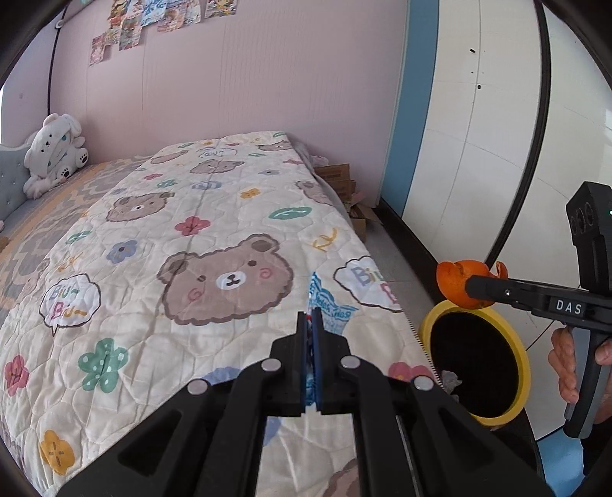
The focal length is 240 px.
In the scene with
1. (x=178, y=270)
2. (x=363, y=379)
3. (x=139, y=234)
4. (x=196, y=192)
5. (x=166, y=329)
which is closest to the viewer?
(x=363, y=379)

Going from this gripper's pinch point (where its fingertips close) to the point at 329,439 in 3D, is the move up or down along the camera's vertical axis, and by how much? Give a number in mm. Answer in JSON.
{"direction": "down", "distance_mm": 142}

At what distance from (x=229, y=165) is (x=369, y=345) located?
2.901ft

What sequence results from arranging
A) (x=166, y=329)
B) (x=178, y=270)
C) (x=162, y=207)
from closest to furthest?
(x=166, y=329)
(x=178, y=270)
(x=162, y=207)

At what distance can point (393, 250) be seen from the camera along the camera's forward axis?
150.8 cm

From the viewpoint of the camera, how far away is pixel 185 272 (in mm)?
360

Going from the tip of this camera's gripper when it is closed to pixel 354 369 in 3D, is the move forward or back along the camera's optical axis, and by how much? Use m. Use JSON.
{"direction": "back", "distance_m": 0.056}

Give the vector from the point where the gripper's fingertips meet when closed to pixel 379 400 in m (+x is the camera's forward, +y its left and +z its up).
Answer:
(-0.072, -0.022, -0.007)

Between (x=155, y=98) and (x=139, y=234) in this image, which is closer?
(x=139, y=234)

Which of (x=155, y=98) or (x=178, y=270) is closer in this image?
(x=178, y=270)

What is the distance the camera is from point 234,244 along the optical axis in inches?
17.25

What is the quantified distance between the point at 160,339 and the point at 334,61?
1684mm

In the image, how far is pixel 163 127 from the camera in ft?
4.059

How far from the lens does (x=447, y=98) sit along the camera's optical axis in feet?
2.743

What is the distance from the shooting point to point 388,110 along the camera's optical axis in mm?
1350

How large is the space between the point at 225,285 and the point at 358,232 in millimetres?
1292

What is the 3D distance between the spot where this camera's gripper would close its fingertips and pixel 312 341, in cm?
3.2

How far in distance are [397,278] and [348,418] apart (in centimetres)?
119.7

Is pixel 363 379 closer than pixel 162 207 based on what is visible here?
Yes

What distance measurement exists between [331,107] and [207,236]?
1.364m

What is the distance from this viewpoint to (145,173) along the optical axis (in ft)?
2.765

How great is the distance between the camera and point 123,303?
289 mm

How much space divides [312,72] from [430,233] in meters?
1.247

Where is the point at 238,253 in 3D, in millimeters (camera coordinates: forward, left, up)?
(411, 122, 12)

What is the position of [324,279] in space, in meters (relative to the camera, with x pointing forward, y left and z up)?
(0.379, -0.030, -0.032)

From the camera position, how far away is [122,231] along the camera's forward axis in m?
0.452

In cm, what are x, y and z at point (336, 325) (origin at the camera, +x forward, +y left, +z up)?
(13.1, -1.7, -3.8)
